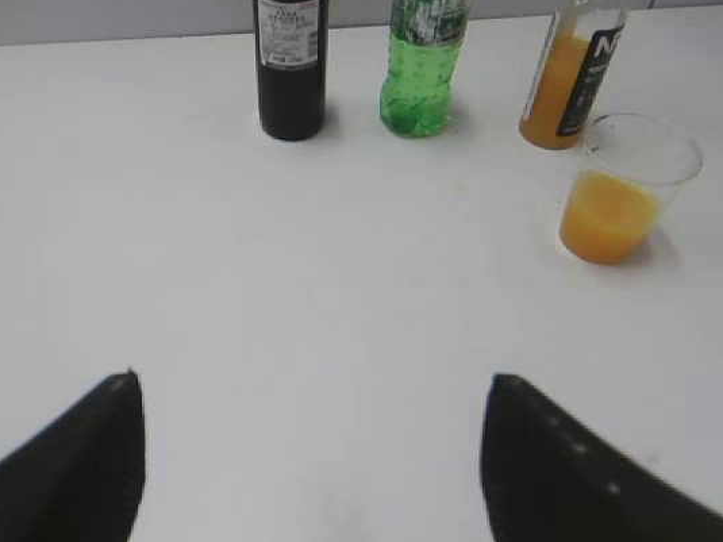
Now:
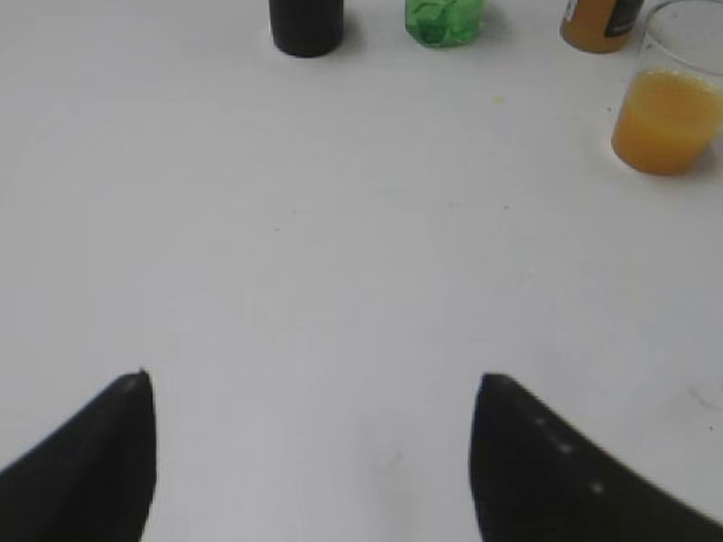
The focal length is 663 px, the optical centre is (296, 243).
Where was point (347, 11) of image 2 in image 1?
[328, 102]
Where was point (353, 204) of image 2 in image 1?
[325, 280]
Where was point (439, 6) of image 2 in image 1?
[410, 102]
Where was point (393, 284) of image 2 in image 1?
[358, 356]
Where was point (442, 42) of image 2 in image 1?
[412, 133]
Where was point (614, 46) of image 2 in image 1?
[566, 144]
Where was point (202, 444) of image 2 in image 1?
[175, 500]
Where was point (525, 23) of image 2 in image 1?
[488, 119]
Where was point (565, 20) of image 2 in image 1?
[523, 119]
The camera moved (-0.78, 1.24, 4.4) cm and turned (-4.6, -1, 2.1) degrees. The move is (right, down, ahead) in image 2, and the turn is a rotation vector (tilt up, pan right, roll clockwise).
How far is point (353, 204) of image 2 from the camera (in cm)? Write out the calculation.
Same point in image 1: (325, 280)
Lens distortion: small
Corrected for the turn = (325, 280) rotated by (4.6, 1, -2.1) degrees = (337, 225)
Disparity in y = 225 - 204 = 21 px
Pixels from centre = 225 - 243 = -18 px
Depth = (focal length * move down - pixels from centre * move ahead) / disparity = (663 * 1.24 - (-18) * 4.4) / 21 = (822.12 - (-79.2)) / 21 = 901.32 / 21 = 42.9 cm
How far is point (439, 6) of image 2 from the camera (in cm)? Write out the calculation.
Same point in image 1: (410, 102)
Lens distortion: small
Corrected for the turn = (410, 102) rotated by (4.6, 1, -2.1) degrees = (418, 40)
Disparity in y = 40 - 6 = 34 px
Pixels from centre = 40 - 243 = -203 px
Depth = (focal length * move down - pixels from centre * move ahead) / disparity = (663 * 1.24 - (-203) * 4.4) / 34 = (822.12 - (-893.2)) / 34 = 1715.32 / 34 = 50.5 cm
